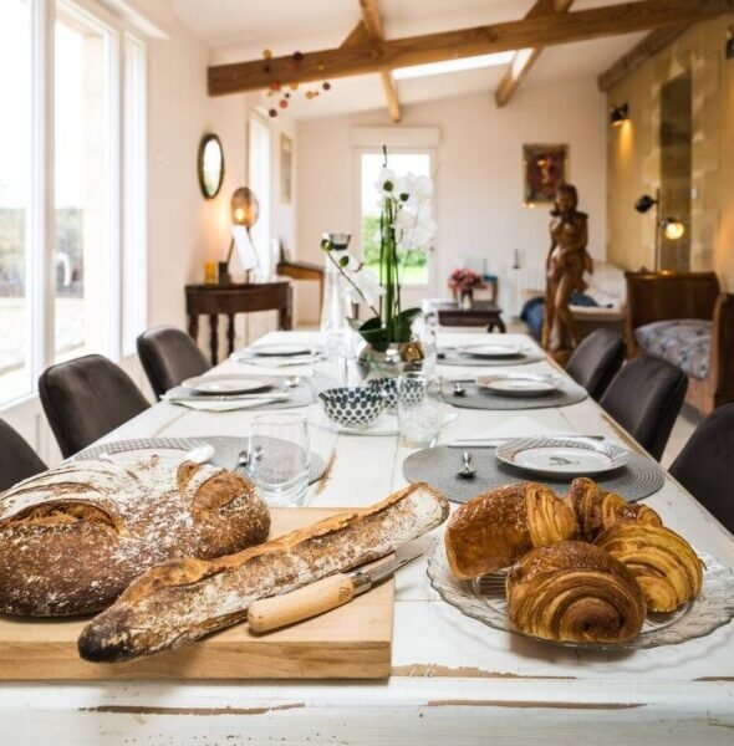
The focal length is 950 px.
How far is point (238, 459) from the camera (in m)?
1.587
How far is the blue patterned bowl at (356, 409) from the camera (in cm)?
183.1
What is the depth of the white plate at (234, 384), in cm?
233.9
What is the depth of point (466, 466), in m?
1.438
